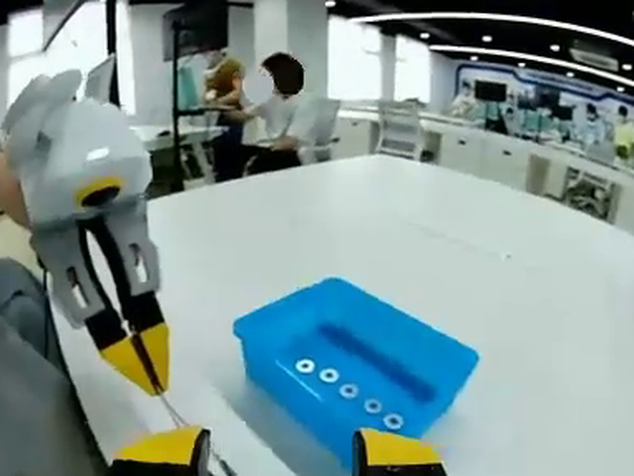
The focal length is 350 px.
Query: what depth is the surface at (x=42, y=236) at
A. 0.30 m
B. 0.16 m
Result: B
Query: Compute the depth of the surface at (x=181, y=85) in camera coordinates.
A. 2.67 m
B. 1.77 m
C. 6.05 m
D. 4.01 m
Result: B
Query: So how far is the surface at (x=5, y=324) from the surface at (x=319, y=297)?
A. 0.08 m
B. 0.16 m
C. 0.29 m
D. 0.55 m
Result: C
Query: how far away is the surface at (x=442, y=93) from the camera in this shot
A. 2.70 m
B. 1.73 m
C. 6.52 m
D. 4.19 m
Result: C
